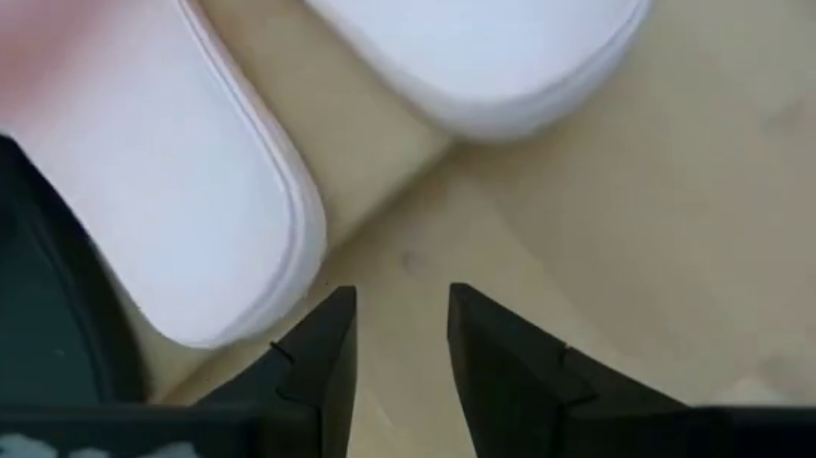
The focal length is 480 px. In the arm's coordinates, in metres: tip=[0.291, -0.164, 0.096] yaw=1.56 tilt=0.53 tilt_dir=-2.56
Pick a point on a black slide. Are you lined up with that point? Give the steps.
Black slide: at (2, 331)
Going straight down, the gripper lands at: (452, 280)
Error right in the picture ~ -0.169 m
Error up in the picture ~ -0.020 m
Picture right, in the arm's axes = (cos(yaw), sin(yaw)) = (cos(1.56), sin(1.56)) = (0.011, 1.000)
Picture up, in the arm's axes = (-sin(yaw), cos(yaw)) = (-1.000, 0.011)
Move = error right * picture right + error up * picture up = -0.169 * (0.011, 1.000) + (-0.020) * (-1.000, 0.011) = (0.018, -0.169) m
New position = tip + move = (0.291, -0.164) + (0.018, -0.169) = (0.309, -0.333) m
Length of the move = sqrt(0.018**2 + (-0.169)**2) = 0.170 m
Lined up (within 0.02 m)? 0.170 >= 0.02, so no
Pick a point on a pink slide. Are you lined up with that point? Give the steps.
Pink slide: at (72, 55)
Going straight down, the gripper lands at: (452, 280)
Error right in the picture ~ -0.124 m
Error up in the picture ~ 0.083 m
Picture right, in the arm's axes = (cos(yaw), sin(yaw)) = (cos(1.56), sin(1.56)) = (0.011, 1.000)
Picture up, in the arm's axes = (-sin(yaw), cos(yaw)) = (-1.000, 0.011)
Move = error right * picture right + error up * picture up = -0.124 * (0.011, 1.000) + 0.083 * (-1.000, 0.011) = (-0.084, -0.123) m
New position = tip + move = (0.291, -0.164) + (-0.084, -0.123) = (0.207, -0.287) m
Length of the move = sqrt((-0.084)**2 + (-0.123)**2) = 0.149 m
Lined up (within 0.02 m)? 0.149 >= 0.02, so no
